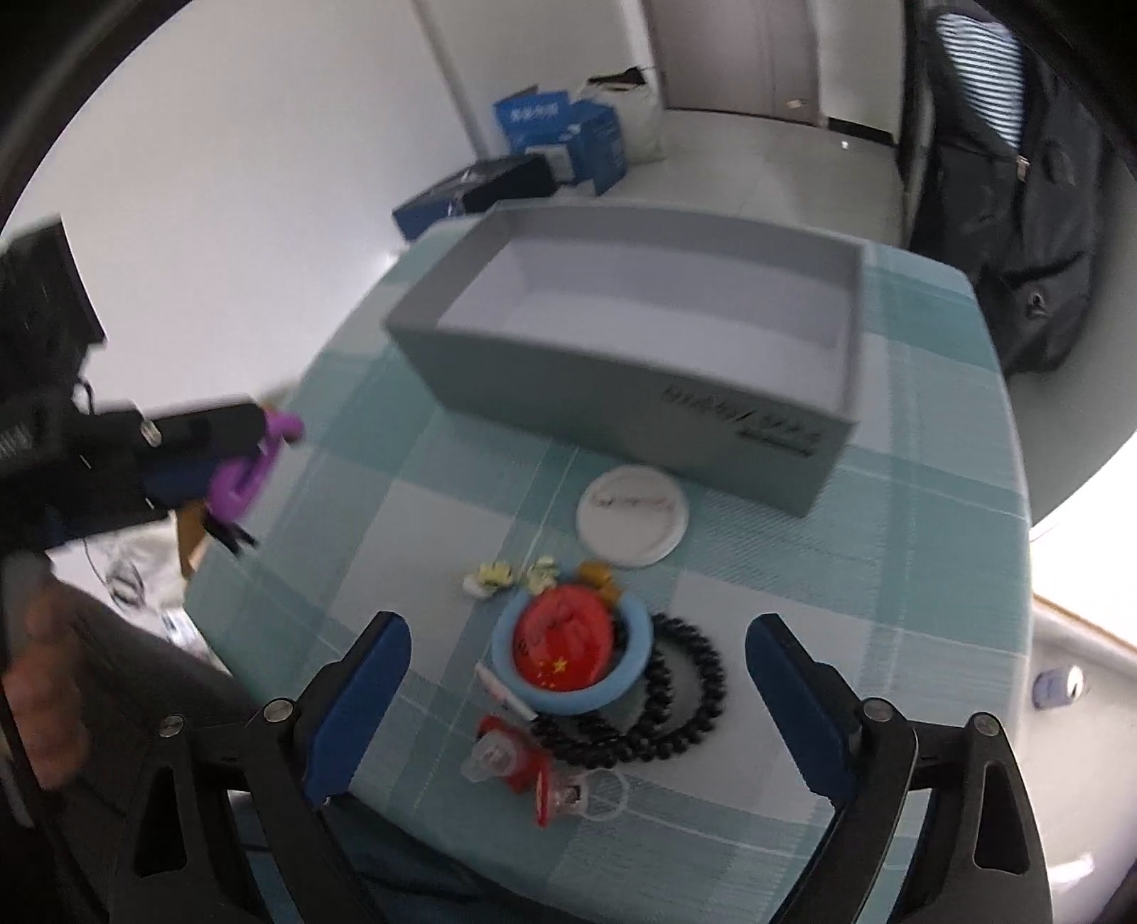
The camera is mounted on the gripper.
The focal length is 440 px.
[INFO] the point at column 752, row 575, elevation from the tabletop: 0 inches
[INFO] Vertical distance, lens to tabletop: 6 inches
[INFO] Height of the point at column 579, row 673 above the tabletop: 1 inch
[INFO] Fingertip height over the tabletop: 1 inch
